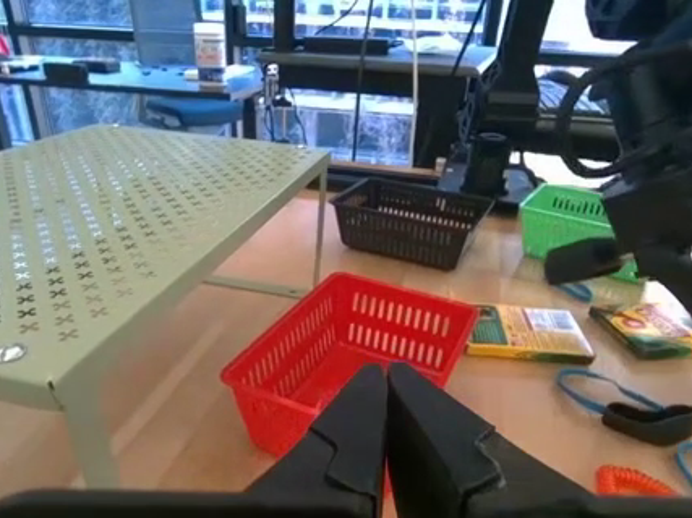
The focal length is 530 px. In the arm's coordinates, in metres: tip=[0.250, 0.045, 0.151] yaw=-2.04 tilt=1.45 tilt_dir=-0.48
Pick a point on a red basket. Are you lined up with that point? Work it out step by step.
Red basket: pixel (362, 322)
Where the gripper would land if lowered straight down: below the image
Error right in the image ≈ 0.020 m
Error up in the image ≈ 0.261 m
Image right, in the arm's axes = (cos(yaw), sin(yaw)) = (cos(-2.04), sin(-2.04)) = (-0.452, -0.892)
Image up, in the arm's axes = (-sin(yaw), cos(yaw)) = (0.892, -0.452)
Move = error right · image right + error up · image up = 0.020 · (-0.452, -0.892) + 0.261 · (0.892, -0.452) = (0.224, -0.136) m
Target = tip + move = (0.250, 0.045) + (0.224, -0.136) = (0.474, -0.091) m
Distance to move = √(0.224² + (-0.136)²) = 0.262 m
Lined up (within 0.02 m)? 0.262 ≥ 0.02, so no
